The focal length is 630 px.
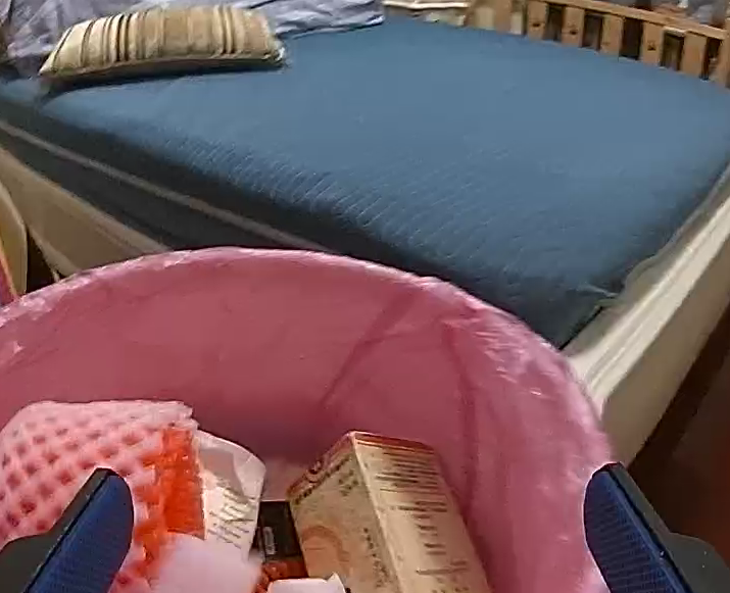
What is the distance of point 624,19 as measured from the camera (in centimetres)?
252.6

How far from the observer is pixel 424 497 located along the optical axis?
0.253m

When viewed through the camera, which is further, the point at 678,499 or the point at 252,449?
the point at 678,499

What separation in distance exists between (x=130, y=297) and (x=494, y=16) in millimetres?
3212

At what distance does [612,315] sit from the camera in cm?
68.4

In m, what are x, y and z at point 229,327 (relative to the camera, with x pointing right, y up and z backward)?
(-0.061, -0.014, -0.281)

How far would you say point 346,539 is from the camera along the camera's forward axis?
0.238 metres

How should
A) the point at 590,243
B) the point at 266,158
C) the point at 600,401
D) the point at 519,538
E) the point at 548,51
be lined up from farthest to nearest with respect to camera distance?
the point at 548,51 > the point at 266,158 > the point at 590,243 > the point at 600,401 > the point at 519,538

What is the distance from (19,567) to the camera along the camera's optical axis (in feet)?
0.255

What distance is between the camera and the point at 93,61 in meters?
1.214

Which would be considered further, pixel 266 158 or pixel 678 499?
pixel 678 499

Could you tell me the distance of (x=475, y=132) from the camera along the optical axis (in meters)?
0.954

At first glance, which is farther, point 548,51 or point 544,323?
point 548,51

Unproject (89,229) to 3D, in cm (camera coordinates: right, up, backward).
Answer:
(-52.9, 13.2, -112.7)

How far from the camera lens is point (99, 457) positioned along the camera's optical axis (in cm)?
18.8

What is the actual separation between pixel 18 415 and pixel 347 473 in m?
0.132

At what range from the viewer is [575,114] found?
3.623 ft

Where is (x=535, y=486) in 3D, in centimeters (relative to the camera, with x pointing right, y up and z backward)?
(5.7, -6.4, -20.0)

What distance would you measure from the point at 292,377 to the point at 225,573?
0.387ft

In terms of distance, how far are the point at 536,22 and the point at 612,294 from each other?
264.0 cm

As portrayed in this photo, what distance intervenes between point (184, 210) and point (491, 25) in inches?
104.54

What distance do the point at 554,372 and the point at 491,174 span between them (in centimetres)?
62.8

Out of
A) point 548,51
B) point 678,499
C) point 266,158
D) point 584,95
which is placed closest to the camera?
point 266,158
